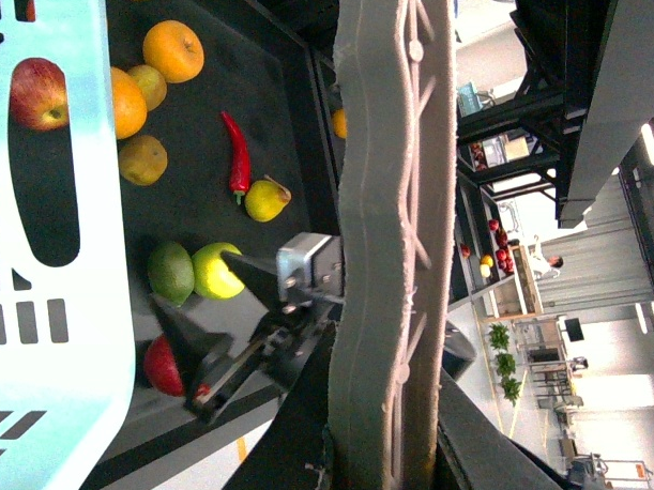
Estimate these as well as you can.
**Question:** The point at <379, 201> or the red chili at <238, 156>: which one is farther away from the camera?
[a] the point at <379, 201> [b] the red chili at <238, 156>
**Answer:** b

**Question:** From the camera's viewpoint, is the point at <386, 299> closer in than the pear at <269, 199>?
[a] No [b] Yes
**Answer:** b

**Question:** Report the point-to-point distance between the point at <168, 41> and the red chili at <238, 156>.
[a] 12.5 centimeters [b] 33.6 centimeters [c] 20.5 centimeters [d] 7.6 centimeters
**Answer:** c

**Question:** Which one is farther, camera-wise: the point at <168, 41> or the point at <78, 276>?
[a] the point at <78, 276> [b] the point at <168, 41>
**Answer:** b

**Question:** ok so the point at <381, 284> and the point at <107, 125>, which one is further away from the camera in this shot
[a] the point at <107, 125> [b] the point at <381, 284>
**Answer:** a

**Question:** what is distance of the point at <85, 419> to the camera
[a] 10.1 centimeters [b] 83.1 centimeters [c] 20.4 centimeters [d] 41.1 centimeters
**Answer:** c

